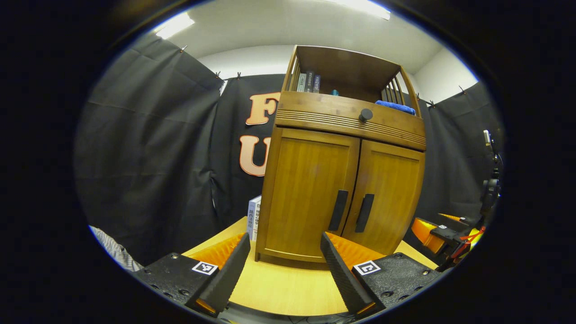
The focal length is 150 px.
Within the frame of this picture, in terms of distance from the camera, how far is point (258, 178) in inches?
41.59

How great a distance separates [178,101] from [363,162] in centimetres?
105.6

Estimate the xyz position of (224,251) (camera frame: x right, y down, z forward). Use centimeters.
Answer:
(-5.4, 8.8, 9.6)

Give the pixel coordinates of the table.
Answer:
(288, 288)

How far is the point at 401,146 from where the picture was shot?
15.21 inches

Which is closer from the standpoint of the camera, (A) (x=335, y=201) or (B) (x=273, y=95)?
(A) (x=335, y=201)

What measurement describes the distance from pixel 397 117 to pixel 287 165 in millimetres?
442

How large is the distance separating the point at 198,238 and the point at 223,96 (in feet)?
4.556

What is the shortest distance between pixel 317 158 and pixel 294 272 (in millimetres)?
530

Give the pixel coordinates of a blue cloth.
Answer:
(395, 106)

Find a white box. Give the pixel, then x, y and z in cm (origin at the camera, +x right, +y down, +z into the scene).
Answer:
(253,217), at (-17.7, 32.5, 70.4)

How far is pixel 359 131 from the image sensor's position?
1.316ft

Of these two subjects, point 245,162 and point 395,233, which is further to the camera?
point 245,162

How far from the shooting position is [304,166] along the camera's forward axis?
16.80 inches

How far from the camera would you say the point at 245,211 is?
1.072 metres

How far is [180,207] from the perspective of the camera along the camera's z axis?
756mm

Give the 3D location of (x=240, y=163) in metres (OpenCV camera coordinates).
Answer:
(-0.351, 0.003, 1.065)

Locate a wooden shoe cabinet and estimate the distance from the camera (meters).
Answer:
(342, 189), 0.409 meters

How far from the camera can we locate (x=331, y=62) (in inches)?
23.48

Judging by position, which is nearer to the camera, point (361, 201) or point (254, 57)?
point (361, 201)

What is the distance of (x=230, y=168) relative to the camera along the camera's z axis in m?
1.069
